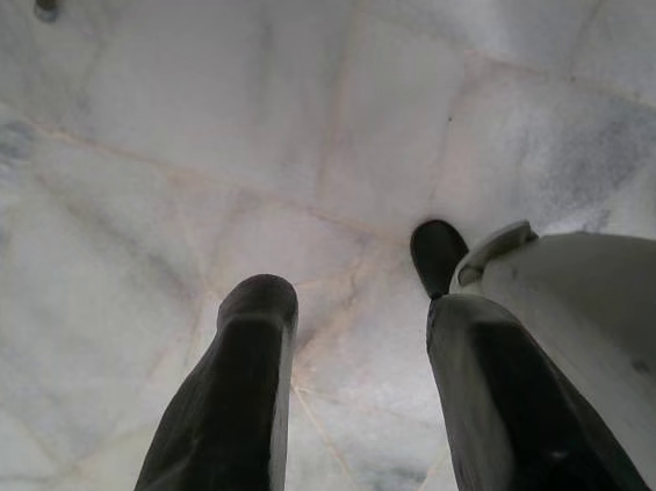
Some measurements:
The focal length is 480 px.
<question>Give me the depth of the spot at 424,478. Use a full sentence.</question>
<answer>The spot at 424,478 sits 27.0 in from the camera.</answer>
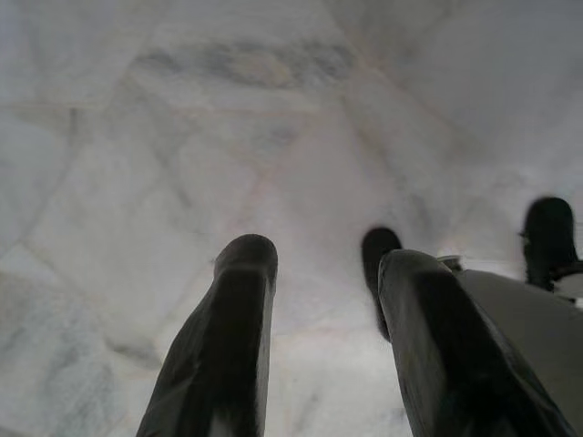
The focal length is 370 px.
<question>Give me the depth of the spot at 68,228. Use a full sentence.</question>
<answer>The spot at 68,228 sits 28.3 in from the camera.</answer>
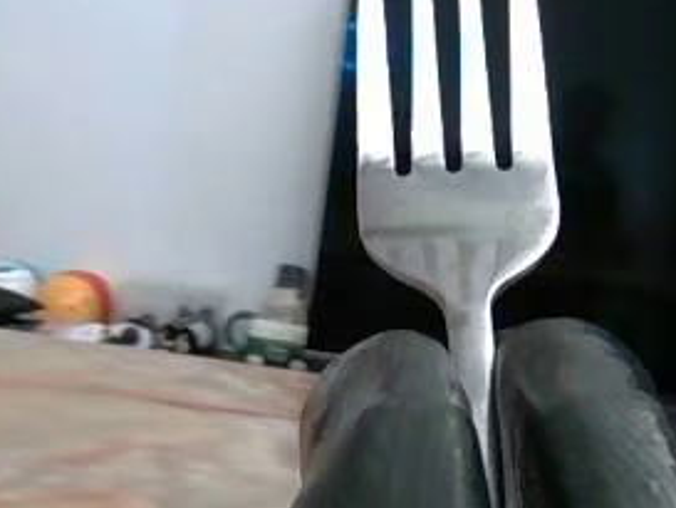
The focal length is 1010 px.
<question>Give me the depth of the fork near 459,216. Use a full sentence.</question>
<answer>The fork near 459,216 sits 4.5 in from the camera.</answer>
